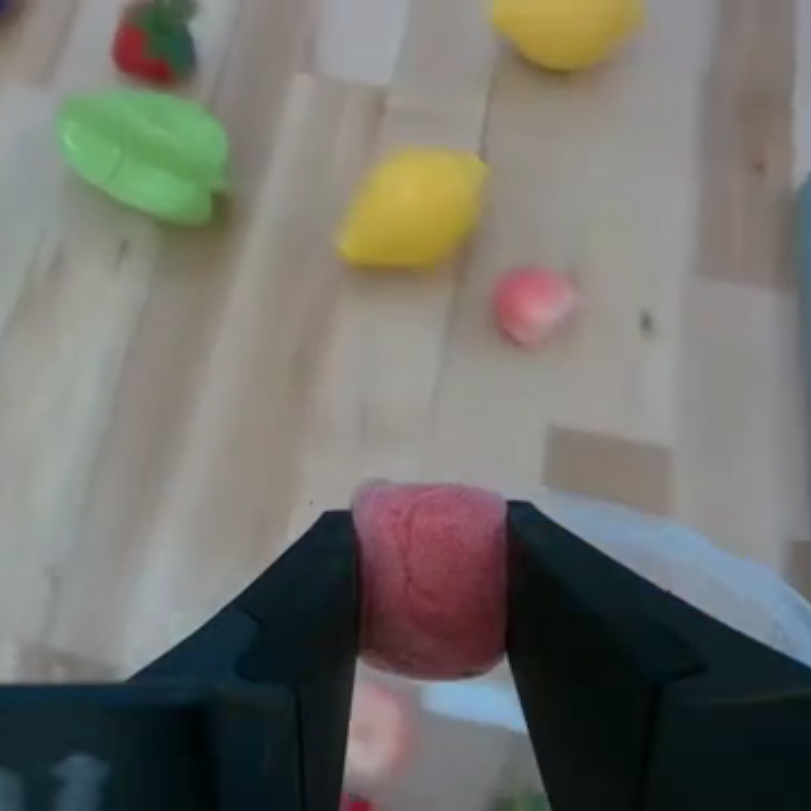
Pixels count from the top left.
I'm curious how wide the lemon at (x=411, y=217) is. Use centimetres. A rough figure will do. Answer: Around 5 centimetres.
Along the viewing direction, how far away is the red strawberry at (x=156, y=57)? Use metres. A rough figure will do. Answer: Around 0.31 metres.
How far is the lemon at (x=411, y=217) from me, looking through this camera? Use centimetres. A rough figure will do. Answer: Around 27 centimetres.
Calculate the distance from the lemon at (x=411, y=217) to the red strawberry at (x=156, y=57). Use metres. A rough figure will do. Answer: Around 0.14 metres.
